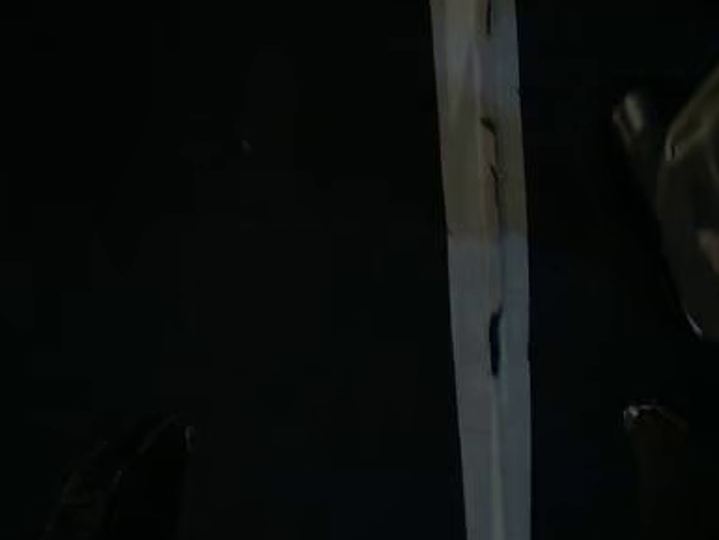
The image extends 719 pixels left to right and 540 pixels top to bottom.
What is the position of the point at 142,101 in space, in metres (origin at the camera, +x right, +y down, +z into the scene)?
(-0.157, -0.121, 0.555)

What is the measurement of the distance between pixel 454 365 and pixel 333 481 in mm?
138

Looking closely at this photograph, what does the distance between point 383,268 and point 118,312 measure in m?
0.213

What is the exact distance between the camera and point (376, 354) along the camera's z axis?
55.8 cm

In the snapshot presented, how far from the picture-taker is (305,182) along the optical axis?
1.766 ft

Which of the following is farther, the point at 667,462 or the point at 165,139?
the point at 165,139

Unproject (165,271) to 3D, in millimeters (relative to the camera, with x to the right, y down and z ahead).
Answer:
(-146, 2, 571)

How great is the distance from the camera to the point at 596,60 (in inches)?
19.83

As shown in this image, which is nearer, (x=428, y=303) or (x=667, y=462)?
(x=667, y=462)

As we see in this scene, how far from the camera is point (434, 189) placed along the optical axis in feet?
1.721

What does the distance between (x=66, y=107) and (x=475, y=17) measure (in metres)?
0.298

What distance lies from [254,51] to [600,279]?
0.929ft

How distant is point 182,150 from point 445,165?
188 millimetres

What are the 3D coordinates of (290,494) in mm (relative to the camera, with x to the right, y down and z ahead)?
(-55, 179, 599)

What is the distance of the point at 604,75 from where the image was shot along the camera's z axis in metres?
0.504

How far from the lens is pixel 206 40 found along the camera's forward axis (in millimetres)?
542

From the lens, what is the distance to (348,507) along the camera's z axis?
59.4 cm

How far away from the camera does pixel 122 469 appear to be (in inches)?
3.30

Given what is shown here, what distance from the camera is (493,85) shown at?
508 millimetres

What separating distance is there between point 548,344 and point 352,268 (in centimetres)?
14.8
